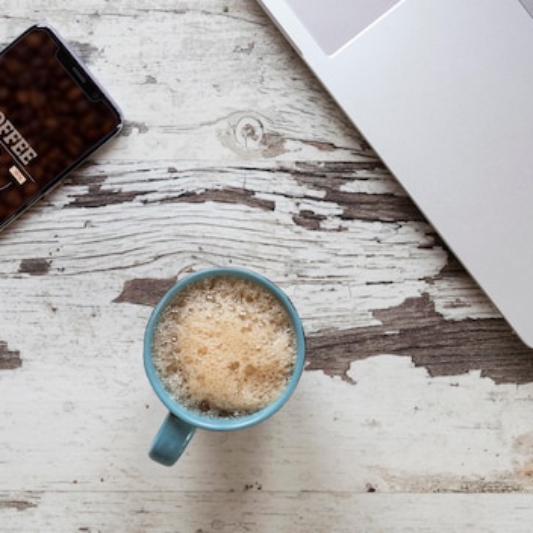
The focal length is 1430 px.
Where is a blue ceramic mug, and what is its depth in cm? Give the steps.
Location: (197, 418)
Edges: (159, 462), (268, 280)
Size in the image = sqrt((268 - 159)**2 + (462 - 280)**2) = 212 px
Physical size ~ 10.0 cm
Depth = focal length * physical size / size in the image = 1430 * 10.0 / 212 = 67.5 cm
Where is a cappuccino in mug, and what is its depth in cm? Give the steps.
Location: (224, 347)
Edges: (155, 336), (296, 356)
Size in the image = sqrt((296 - 155)**2 + (356 - 336)**2) = 142 px
Physical size ~ 6.8 cm
Depth = focal length * physical size / size in the image = 1430 * 6.8 / 142 = 68.5 cm
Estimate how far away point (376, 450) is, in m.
0.740
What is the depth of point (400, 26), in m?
0.692
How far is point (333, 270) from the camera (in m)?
0.742
